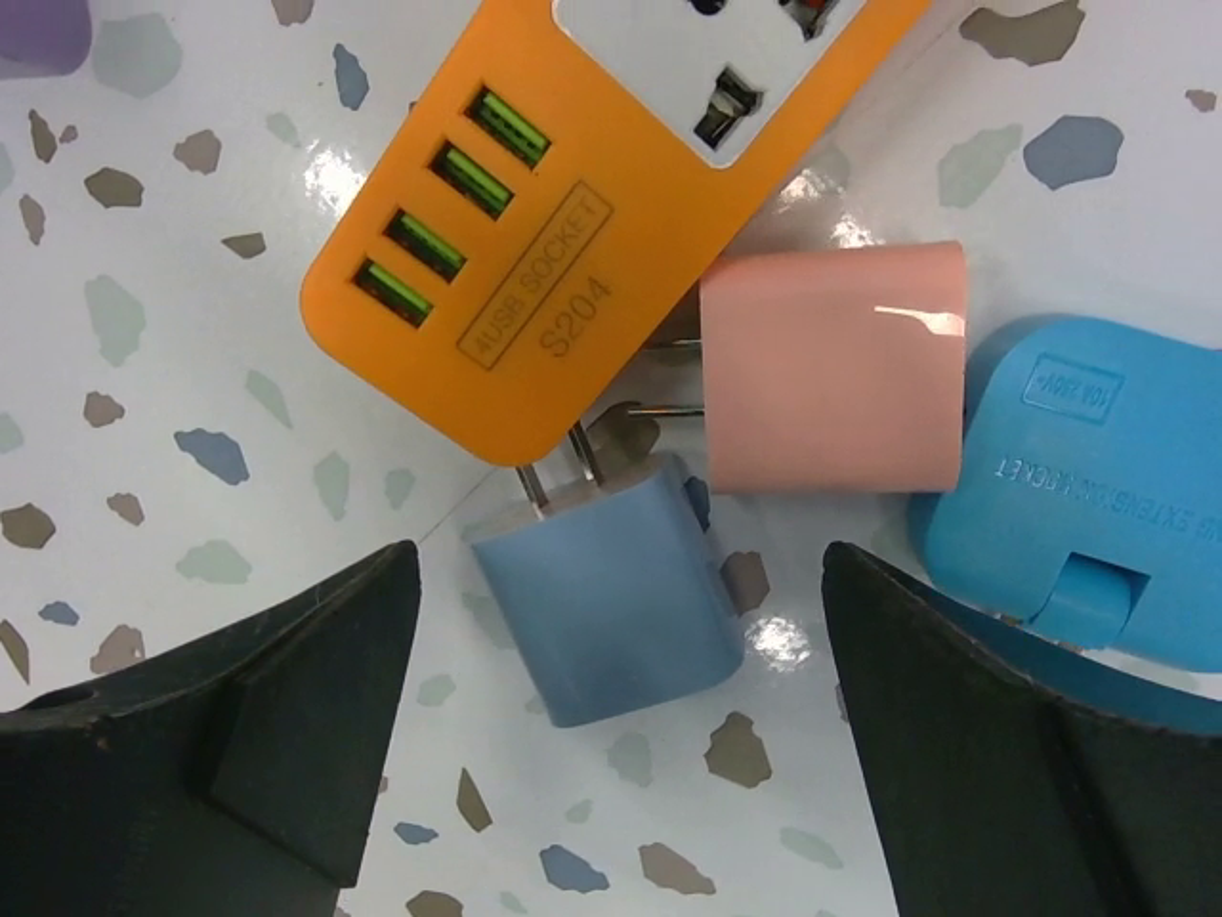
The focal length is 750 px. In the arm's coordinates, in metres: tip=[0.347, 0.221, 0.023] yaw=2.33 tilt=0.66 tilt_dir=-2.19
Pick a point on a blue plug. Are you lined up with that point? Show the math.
Blue plug: pixel (600, 568)
Spot straight below the gripper: (619, 560)
Offset right in the image ≈ -0.001 m
Offset up in the image ≈ 0.003 m
Image right, in the arm's axes = (cos(yaw), sin(yaw)) = (cos(2.33), sin(2.33)) = (-0.688, 0.725)
Image up, in the arm's axes = (-sin(yaw), cos(yaw)) = (-0.725, -0.688)
Move = offset right · image right + offset up · image up = -0.001 · (-0.688, 0.725) + 0.003 · (-0.725, -0.688) = (-0.001, -0.003) m
Target = tip + move = (0.347, 0.221) + (-0.001, -0.003) = (0.346, 0.218) m
Distance to move = √((-0.001)² + (-0.003)²) = 0.003 m
Lined up (within 0.02 m)? 0.003 < 0.02, so yes
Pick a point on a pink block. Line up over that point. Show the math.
Pink block: pixel (833, 348)
Spot straight below the gripper: (619, 560)
Offset right in the image ≈ 0.038 m
Offset up in the image ≈ 0.043 m
Image right, in the arm's axes = (cos(yaw), sin(yaw)) = (cos(2.33), sin(2.33)) = (-0.688, 0.725)
Image up, in the arm's axes = (-sin(yaw), cos(yaw)) = (-0.725, -0.688)
Move = offset right · image right + offset up · image up = 0.038 · (-0.688, 0.725) + 0.043 · (-0.725, -0.688) = (-0.057, -0.002) m
Target = tip + move = (0.347, 0.221) + (-0.057, -0.002) = (0.290, 0.219) m
Distance to move = √((-0.057)² + (-0.002)²) = 0.057 m
Already lined up (within 0.02 m)? 0.057 ≥ 0.02, so no
